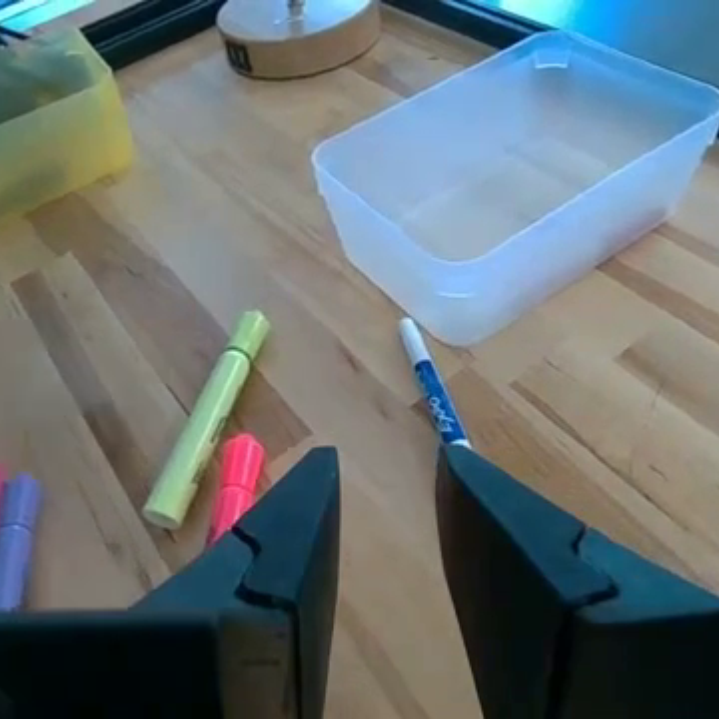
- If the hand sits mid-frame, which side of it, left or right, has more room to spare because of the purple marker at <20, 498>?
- right
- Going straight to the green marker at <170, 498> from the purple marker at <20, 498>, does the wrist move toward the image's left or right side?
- right
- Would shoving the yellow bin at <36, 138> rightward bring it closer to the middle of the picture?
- yes
